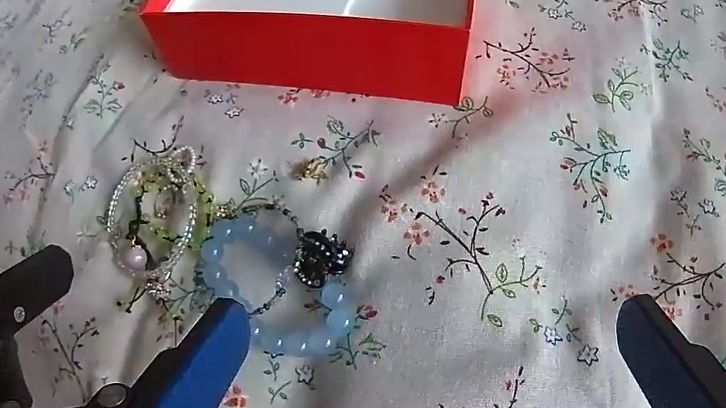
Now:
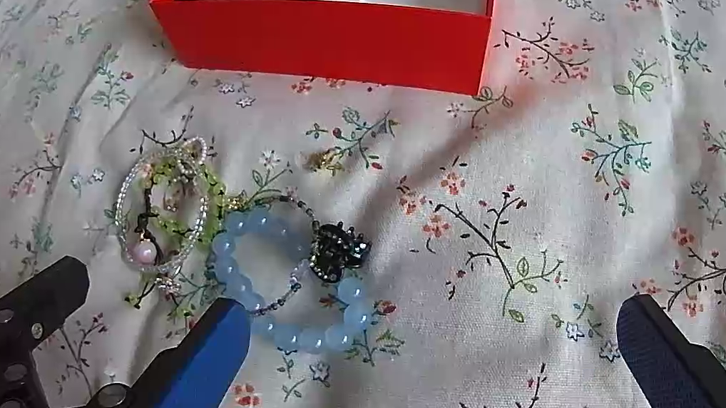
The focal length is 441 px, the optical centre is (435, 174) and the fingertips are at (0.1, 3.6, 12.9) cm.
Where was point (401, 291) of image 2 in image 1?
[383, 296]
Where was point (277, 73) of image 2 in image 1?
[264, 85]
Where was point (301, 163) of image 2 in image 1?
[287, 172]
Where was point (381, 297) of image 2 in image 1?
[363, 302]
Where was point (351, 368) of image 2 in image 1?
[334, 371]
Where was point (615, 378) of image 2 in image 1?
[592, 381]
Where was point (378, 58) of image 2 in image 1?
[361, 69]
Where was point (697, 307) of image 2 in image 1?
[675, 311]
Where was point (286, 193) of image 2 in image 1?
[272, 201]
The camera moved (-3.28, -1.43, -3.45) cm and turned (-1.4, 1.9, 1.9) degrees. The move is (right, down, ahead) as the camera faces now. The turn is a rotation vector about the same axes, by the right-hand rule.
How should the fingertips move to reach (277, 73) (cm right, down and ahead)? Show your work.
Match in image 1: (264, 85)
Lens distortion: too large to triangulate
Estimated depth ~ 22.9 cm
Right of the camera ~ -8.7 cm
Down from the camera ~ -5.6 cm
Offset = (right, down, depth) - fingertips = (-8.7, -5.6, 22.9) - (0.1, 3.6, 12.9) = (-8.8, -9.2, 10.0) cm
Between the fingers? no
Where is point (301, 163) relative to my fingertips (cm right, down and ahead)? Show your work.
Match in image 1: (287, 172)
Lens distortion: too large to triangulate
Estimated depth ~ 20.4 cm
Right of the camera ~ -6.4 cm
Down from the camera ~ -0.5 cm
Offset = (right, down, depth) - fingertips = (-6.4, -0.5, 20.4) - (0.1, 3.6, 12.9) = (-6.5, -4.1, 7.5) cm
Between the fingers? no
